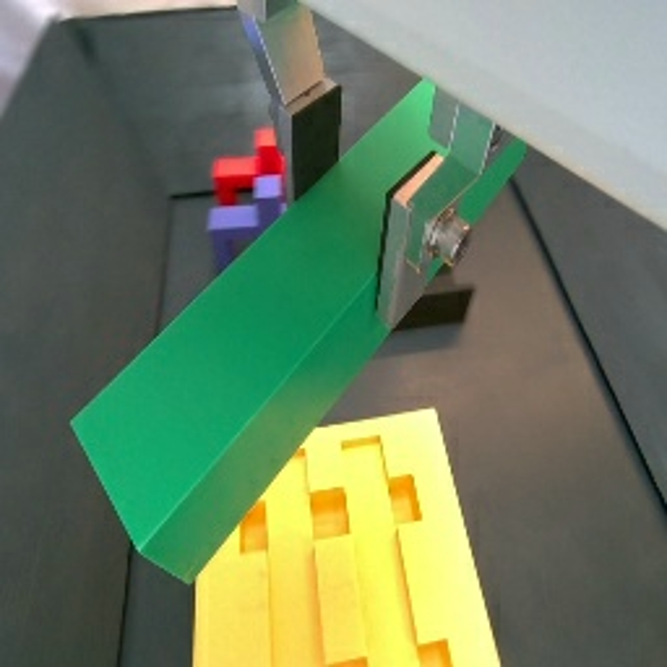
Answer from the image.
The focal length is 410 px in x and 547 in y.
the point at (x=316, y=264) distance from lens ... 14.7 cm
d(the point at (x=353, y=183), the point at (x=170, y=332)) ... 8.3 cm
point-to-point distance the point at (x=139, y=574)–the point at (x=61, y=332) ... 19.6 cm
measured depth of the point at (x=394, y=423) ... 39.6 cm
